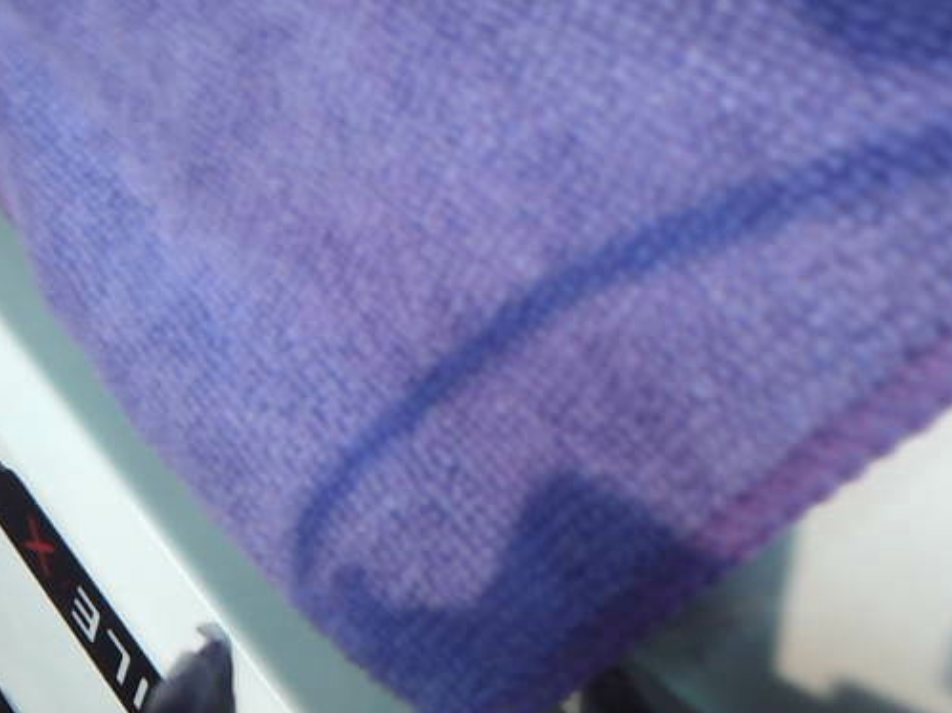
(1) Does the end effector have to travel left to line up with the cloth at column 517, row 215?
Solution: No.
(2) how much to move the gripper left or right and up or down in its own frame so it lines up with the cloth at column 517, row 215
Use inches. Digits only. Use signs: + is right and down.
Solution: [0.4, -1.7]
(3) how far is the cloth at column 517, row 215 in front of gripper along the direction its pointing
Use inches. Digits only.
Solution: 0.7
